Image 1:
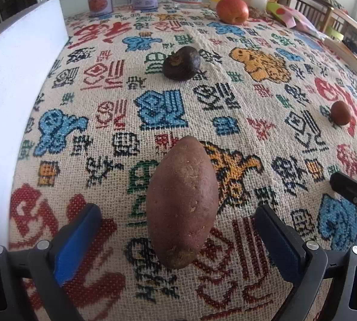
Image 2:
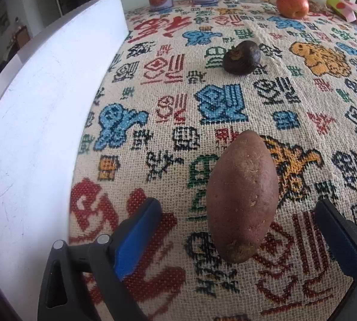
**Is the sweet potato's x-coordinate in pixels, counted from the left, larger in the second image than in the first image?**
Yes

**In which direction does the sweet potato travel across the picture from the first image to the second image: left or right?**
Right

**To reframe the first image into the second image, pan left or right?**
Left

